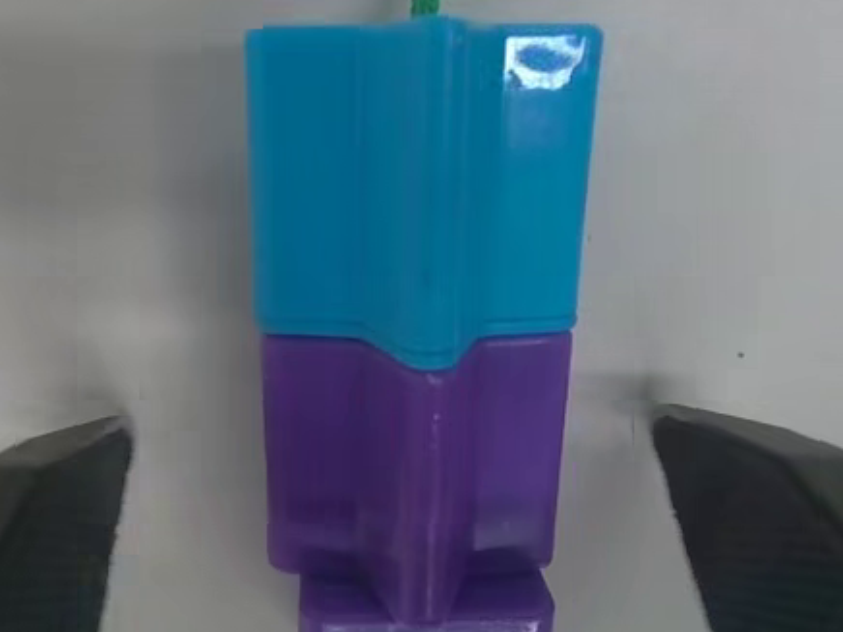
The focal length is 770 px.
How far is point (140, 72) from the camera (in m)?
0.088
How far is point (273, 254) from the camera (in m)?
0.078
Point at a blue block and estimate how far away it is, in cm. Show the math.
Pixel: (422, 145)
Edge pixels: (424, 18), (424, 368)
Apparent size = 368 - 18 = 350 px
True size ~ 3.2 cm
Distance from the camera = focal length * true size / apparent size = 770 * 3.2 / 350 = 7.0 cm
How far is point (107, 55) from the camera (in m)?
0.088
